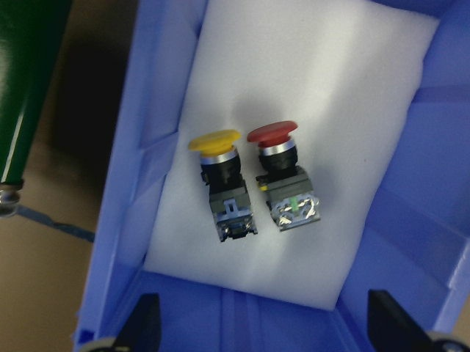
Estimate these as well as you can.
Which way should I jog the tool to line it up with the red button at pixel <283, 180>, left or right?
right
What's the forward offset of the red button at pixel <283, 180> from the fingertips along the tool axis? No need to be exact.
10 centimetres
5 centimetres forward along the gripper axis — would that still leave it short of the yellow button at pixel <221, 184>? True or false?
true
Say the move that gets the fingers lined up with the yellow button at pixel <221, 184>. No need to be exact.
left 2 centimetres, up 4 centimetres
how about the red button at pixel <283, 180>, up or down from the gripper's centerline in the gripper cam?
up
